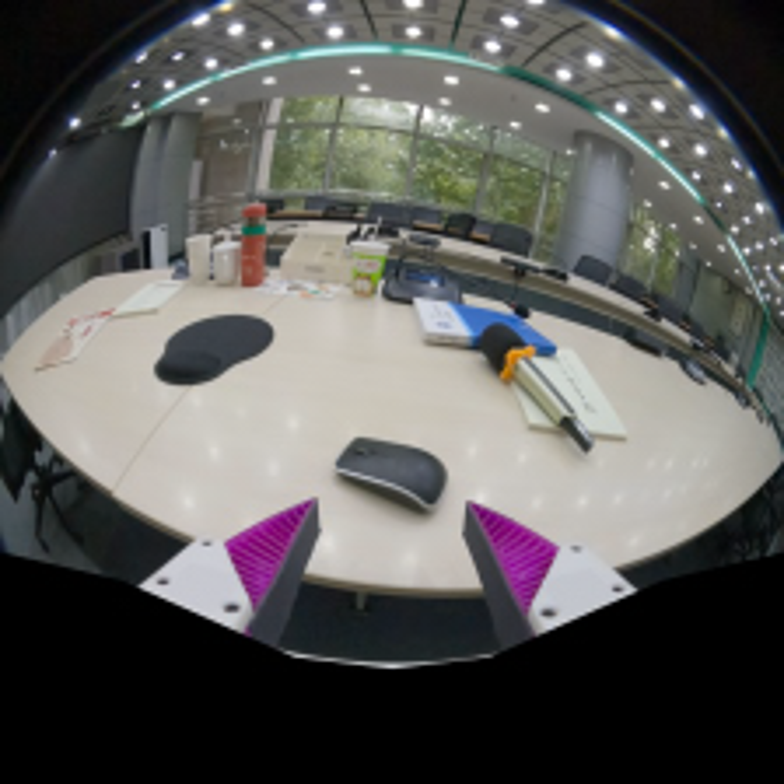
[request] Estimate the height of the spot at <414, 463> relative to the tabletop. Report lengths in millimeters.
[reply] approximately 27 mm
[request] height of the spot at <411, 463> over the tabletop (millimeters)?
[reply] approximately 27 mm
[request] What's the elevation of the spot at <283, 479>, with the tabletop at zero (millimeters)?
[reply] approximately 0 mm
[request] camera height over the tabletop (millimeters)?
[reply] approximately 243 mm
